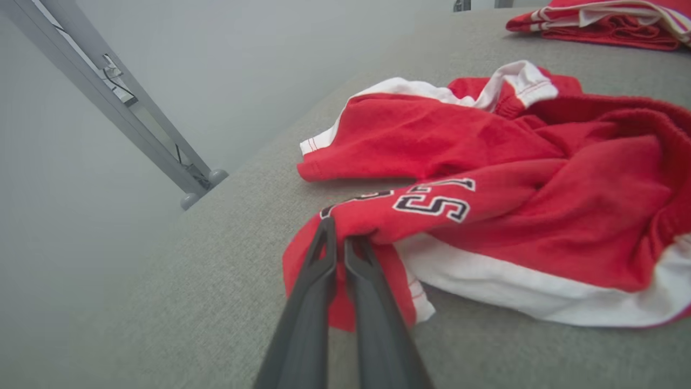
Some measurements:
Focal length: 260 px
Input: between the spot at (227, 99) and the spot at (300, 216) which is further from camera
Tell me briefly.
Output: The spot at (227, 99) lies farther out.
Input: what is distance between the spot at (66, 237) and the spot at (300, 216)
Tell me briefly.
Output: Straight line: 49.4 centimetres.
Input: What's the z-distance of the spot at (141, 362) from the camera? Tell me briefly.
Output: Depth: 18.1 centimetres.
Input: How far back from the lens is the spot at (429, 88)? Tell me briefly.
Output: Approximately 21.9 centimetres.
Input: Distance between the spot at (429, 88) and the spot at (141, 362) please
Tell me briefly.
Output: That's roughly 30.2 centimetres.
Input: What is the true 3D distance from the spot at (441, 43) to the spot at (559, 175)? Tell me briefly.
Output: roughly 34.2 centimetres
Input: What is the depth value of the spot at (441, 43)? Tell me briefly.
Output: Close to 37.6 centimetres.
